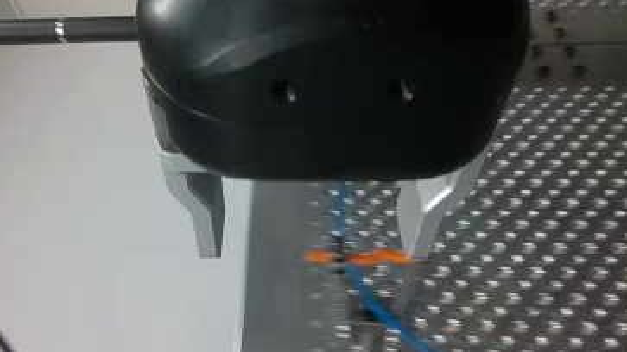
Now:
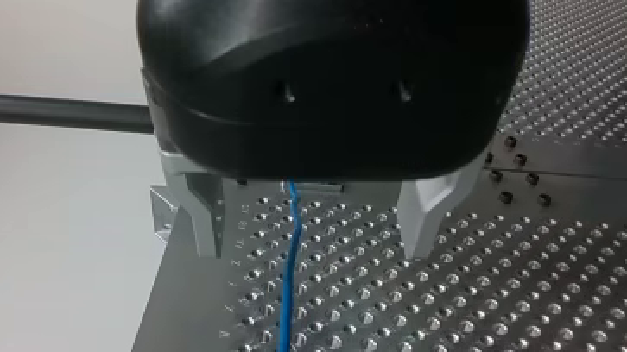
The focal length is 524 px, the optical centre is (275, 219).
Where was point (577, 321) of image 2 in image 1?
[599, 172]
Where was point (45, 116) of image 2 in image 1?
[126, 36]
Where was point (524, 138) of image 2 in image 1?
[563, 11]
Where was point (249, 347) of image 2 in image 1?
[333, 212]
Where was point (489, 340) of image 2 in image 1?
[523, 193]
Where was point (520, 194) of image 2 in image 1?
[558, 66]
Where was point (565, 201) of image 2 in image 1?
[599, 68]
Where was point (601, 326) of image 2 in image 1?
[619, 175]
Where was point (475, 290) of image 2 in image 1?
[513, 155]
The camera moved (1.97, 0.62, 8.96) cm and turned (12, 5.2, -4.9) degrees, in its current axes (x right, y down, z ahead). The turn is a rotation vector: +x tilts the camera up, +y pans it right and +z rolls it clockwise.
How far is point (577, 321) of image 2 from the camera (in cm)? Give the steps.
In image 1: (599, 172)
Lens distortion: small
Corrected for the turn = (599, 172) rotated by (-12, -5.2, 4.9) degrees = (537, 307)
Parallax in x = 537 − 577 = -40 px
Pixels from centre = 537 − 275 = 262 px
Depth = (focal length × move right − pixels from centre × move ahead) / parallax = (524 × 1.97 − 262 × 8.96) / (-40) = (1032.28 − 2347.52) / (-40) = -1315.24 / (-40) = 32.9 cm
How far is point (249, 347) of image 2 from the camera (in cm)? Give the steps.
In image 1: (333, 212)
Lens distortion: small
Corrected for the turn = (333, 212) rotated by (-12, -5.2, 4.9) degrees = (281, 326)
Parallax in x = 281 − 249 = 32 px
Pixels from centre = 281 − 275 = 6 px
Depth = (focal length × move right − pixels from centre × move ahead) / parallax = (524 × 1.97 − 6 × 8.96) / 32 = (1032.28 − 53.76) / 32 = 978.52 / 32 = 30.6 cm
